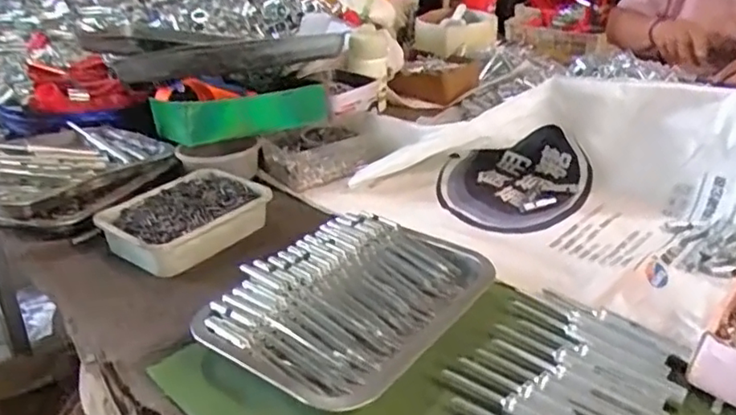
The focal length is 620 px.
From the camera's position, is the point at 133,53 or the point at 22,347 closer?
the point at 133,53

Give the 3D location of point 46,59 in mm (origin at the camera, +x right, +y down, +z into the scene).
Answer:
(-520, -240, 1003)

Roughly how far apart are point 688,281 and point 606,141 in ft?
0.76

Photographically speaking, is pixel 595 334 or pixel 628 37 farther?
pixel 628 37

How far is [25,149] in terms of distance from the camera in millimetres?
768

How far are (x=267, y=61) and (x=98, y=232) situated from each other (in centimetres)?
43.9

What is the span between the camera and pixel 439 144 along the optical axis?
0.75 metres

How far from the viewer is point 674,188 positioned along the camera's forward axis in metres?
0.78

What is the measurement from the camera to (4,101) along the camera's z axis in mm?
907

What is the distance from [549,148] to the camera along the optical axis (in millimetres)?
838

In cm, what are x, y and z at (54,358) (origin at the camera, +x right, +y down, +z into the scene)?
(-53.5, 25.7, 105.8)

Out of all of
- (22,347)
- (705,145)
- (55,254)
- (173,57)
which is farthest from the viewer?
(22,347)

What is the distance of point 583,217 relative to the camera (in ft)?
2.47

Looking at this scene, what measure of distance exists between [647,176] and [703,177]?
0.07m

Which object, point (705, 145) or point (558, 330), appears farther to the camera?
point (705, 145)

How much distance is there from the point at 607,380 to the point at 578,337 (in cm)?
5.0

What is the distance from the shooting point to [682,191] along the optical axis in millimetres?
768

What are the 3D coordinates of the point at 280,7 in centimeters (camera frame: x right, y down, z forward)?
(-15.3, -34.7, 107.8)

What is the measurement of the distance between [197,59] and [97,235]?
0.990ft

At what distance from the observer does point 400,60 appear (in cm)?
109.7

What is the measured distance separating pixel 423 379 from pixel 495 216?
0.30 meters

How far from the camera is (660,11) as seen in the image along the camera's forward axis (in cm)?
133.3

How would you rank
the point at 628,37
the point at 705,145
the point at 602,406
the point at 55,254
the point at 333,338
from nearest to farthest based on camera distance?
1. the point at 602,406
2. the point at 333,338
3. the point at 55,254
4. the point at 705,145
5. the point at 628,37
